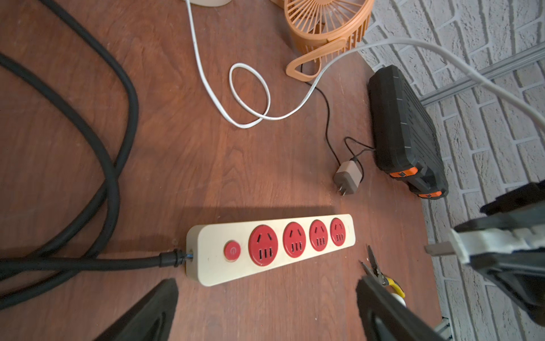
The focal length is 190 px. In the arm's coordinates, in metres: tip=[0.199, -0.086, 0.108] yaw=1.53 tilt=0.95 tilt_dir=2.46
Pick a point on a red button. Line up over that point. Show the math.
Red button: pixel (232, 250)
Where the gripper would land: (208, 262)
Error right in the picture ≈ 0.020 m
Error up in the picture ≈ 0.007 m
Picture right, in the arm's axes = (cos(yaw), sin(yaw)) = (cos(1.53), sin(1.53)) = (0.041, 0.999)
Picture up, in the arm's axes = (-sin(yaw), cos(yaw)) = (-0.999, 0.041)
Move = error right × picture right + error up × picture up = 0.020 × (0.041, 0.999) + 0.007 × (-0.999, 0.041) = (-0.006, 0.020) m
New position = tip + move = (0.199, -0.086) + (-0.006, 0.020) = (0.193, -0.066) m
Length of the move = √((-0.006)² + 0.020²) = 0.021 m
Lined up to begin with (within 0.02 m)? 0.021 ≥ 0.02, so no
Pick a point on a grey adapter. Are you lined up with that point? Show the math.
Grey adapter: pixel (348, 177)
Where the gripper would land: (208, 262)
Error right in the picture ≈ 0.233 m
Error up in the picture ≈ 0.098 m
Picture right, in the arm's axes = (cos(yaw), sin(yaw)) = (cos(1.53), sin(1.53)) = (0.041, 0.999)
Picture up, in the arm's axes = (-sin(yaw), cos(yaw)) = (-0.999, 0.041)
Move = error right × picture right + error up × picture up = 0.233 × (0.041, 0.999) + 0.098 × (-0.999, 0.041) = (-0.088, 0.237) m
New position = tip + move = (0.199, -0.086) + (-0.088, 0.237) = (0.111, 0.151) m
Length of the move = √((-0.088)² + 0.237²) = 0.253 m
Lined up (within 0.02 m)? 0.253 ≥ 0.02, so no
